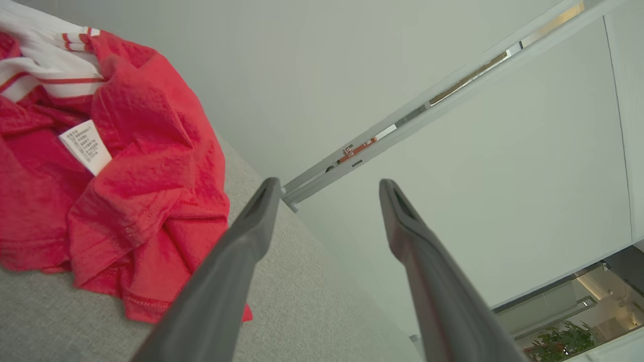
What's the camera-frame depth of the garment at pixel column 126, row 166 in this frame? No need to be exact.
17 centimetres

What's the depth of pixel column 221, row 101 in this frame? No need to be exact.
68 centimetres

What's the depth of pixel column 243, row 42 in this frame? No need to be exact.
62 centimetres

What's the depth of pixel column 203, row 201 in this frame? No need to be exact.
23 centimetres

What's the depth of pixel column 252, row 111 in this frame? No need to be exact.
69 centimetres

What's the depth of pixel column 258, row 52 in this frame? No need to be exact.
63 centimetres

